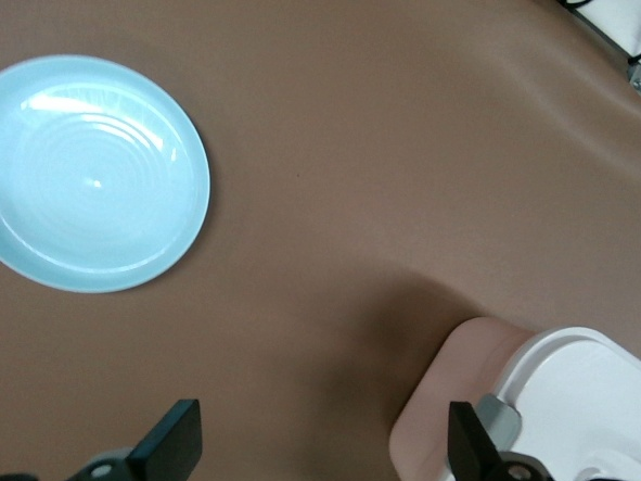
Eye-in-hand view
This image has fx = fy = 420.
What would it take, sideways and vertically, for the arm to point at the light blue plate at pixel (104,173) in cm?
Along its own axes, the gripper should go toward the light blue plate by 19.7 centimetres to the left and 12.3 centimetres up.
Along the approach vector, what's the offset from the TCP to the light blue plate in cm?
The forward offset of the light blue plate from the gripper's fingertips along the gripper's axis is 19.7 centimetres.
